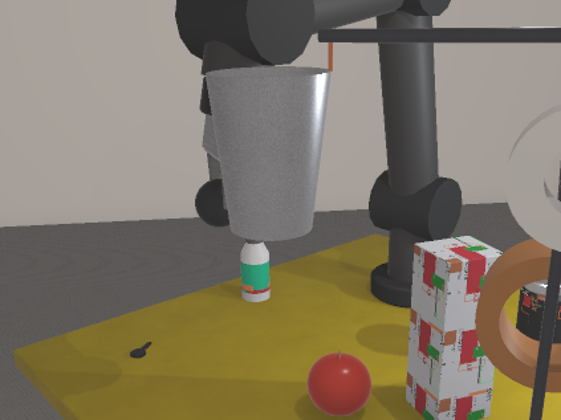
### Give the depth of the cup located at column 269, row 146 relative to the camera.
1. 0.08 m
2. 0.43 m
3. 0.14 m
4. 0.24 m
2

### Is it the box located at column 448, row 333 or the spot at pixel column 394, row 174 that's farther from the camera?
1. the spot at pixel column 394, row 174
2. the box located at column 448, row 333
1

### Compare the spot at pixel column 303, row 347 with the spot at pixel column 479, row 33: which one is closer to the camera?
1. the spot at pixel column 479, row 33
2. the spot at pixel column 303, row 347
1

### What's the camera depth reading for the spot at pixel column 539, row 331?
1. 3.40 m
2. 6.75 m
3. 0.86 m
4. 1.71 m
3

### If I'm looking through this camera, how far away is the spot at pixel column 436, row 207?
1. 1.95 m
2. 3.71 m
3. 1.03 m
3

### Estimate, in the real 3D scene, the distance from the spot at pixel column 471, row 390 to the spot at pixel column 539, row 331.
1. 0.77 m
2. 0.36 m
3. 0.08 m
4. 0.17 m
4

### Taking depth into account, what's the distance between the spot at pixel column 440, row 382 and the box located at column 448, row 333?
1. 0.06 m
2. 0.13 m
1

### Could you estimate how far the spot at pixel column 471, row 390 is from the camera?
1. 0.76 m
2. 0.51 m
1

